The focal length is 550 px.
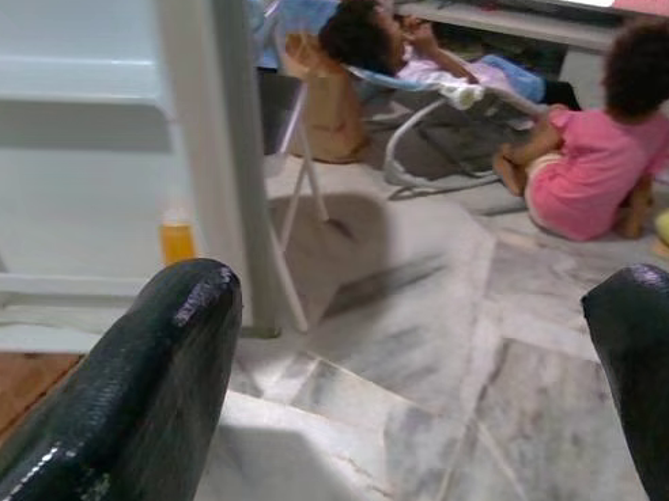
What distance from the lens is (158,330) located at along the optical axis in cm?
7.3

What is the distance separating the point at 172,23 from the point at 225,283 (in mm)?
461

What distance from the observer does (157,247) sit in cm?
69.7

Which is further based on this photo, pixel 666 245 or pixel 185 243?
pixel 666 245

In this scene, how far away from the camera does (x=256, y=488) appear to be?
89.9 centimetres

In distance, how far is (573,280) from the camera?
4.365ft

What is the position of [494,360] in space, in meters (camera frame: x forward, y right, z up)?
(1.122, 0.333, -0.230)

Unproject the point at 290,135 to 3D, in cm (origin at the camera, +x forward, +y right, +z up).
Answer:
(102.6, -8.0, 21.2)

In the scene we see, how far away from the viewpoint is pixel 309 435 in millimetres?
977

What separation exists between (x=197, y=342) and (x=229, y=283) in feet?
0.06

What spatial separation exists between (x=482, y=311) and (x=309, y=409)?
0.47 meters

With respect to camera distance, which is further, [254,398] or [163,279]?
[254,398]

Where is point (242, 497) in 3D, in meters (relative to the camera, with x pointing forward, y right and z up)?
(0.887, -0.148, -0.400)

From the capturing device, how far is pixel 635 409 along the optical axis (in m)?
0.09

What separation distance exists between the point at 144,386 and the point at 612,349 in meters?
0.08

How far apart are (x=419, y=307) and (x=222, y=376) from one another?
1175 mm

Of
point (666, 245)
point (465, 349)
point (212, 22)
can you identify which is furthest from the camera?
point (666, 245)

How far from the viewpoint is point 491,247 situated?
142.9cm

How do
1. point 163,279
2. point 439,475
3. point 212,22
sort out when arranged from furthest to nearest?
point 439,475 > point 212,22 > point 163,279

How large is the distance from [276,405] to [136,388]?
1004 millimetres

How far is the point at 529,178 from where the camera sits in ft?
4.88

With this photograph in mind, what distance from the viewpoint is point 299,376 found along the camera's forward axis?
1.08 meters

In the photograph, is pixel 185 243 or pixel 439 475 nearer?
pixel 185 243
